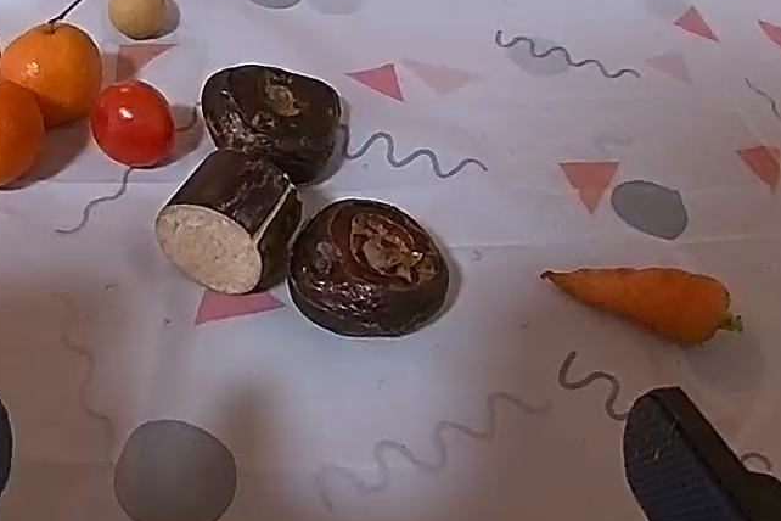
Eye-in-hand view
With sorted(objs, key=lambda o: -o.x), would the red tomato at (133, 123) appear after or before a detection at the image's centre column?
after
Sweeping your eyes across this photo in one direction, from which side, right or left, should you start so that the carrot is seen before the red tomato at (133, 123)?
right
